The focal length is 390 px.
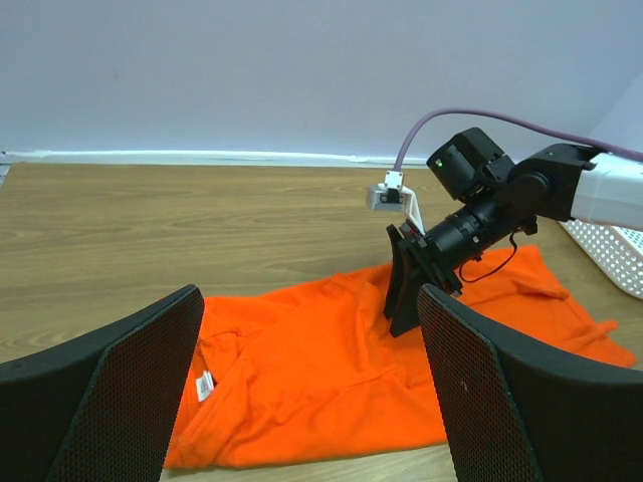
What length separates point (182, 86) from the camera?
61.4 cm

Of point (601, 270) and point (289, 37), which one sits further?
point (601, 270)

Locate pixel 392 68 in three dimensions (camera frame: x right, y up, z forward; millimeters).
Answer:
(116, 305, 671)

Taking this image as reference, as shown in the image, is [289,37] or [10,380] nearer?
[10,380]

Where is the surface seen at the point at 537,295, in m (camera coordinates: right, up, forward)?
(0.331, -0.077, 0.608)

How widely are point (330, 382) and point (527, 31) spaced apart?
0.671m

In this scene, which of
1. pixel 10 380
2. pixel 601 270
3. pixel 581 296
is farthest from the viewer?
pixel 601 270

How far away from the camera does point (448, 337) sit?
115 millimetres

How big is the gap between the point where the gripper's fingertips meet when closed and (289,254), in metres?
0.427

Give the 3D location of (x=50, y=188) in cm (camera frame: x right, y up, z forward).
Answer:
(-40.2, 8.6, 57.0)

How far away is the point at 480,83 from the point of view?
0.731 metres

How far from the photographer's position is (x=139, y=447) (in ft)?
0.327

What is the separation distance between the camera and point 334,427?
1.318ft

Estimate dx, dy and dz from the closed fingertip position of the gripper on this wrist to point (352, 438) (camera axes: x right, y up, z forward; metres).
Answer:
(0.034, -0.181, 0.252)

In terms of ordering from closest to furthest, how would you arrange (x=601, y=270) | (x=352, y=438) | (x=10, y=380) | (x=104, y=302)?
(x=10, y=380), (x=352, y=438), (x=104, y=302), (x=601, y=270)

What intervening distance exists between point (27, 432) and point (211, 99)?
2.135 ft

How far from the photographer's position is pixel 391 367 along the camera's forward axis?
0.465 metres

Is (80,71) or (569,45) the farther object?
(569,45)

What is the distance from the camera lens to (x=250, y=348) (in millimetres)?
445

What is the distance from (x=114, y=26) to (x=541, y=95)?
76.7 cm

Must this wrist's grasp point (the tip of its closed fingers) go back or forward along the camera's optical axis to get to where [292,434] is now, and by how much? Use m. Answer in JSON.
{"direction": "forward", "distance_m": 0.247}

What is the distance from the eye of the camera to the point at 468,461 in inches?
3.94

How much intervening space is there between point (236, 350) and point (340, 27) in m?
0.498

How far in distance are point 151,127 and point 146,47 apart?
129 millimetres

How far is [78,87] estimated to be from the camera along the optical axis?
22.80 inches

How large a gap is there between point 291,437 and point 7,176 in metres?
0.551

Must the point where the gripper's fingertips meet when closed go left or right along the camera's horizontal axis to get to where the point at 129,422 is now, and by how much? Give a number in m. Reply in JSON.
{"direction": "left", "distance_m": 0.042}
